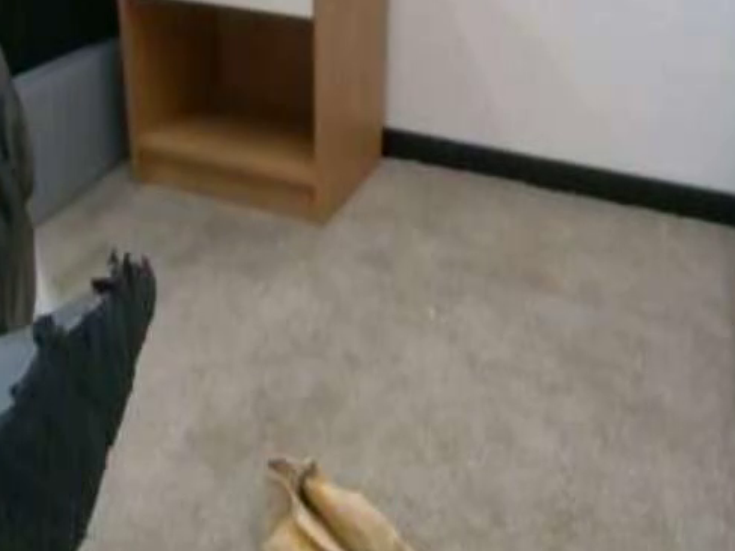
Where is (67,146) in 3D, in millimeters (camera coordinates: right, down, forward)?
(-530, -171, 1325)

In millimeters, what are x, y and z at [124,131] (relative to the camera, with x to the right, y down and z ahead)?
(-482, -214, 1484)

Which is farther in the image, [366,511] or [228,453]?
[228,453]

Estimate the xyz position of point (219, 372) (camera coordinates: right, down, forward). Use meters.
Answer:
(-0.194, 0.096, 0.974)

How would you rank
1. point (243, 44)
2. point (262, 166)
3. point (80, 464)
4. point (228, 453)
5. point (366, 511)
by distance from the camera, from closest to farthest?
point (80, 464), point (366, 511), point (228, 453), point (262, 166), point (243, 44)

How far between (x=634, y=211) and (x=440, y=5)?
19.15 inches

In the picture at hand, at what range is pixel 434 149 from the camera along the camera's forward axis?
154.0 centimetres

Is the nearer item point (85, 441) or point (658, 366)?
point (85, 441)

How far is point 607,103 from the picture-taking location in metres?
1.392

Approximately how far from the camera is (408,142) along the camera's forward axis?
1.556m

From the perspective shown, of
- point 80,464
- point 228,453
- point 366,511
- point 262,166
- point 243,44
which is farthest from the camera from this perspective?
point 243,44

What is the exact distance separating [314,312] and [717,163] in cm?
79.9

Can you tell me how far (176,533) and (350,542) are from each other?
0.609 feet

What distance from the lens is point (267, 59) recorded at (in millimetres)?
1583

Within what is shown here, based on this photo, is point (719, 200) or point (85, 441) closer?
point (85, 441)

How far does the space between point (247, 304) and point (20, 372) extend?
102.1 cm

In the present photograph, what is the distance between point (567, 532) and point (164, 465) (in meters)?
0.448

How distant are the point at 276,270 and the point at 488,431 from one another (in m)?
0.435

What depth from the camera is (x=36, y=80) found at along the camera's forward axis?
4.084 feet

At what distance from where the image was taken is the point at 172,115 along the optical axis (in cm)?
148.6

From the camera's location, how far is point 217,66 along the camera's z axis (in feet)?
5.310

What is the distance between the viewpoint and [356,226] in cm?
131.8

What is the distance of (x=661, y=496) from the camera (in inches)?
32.35
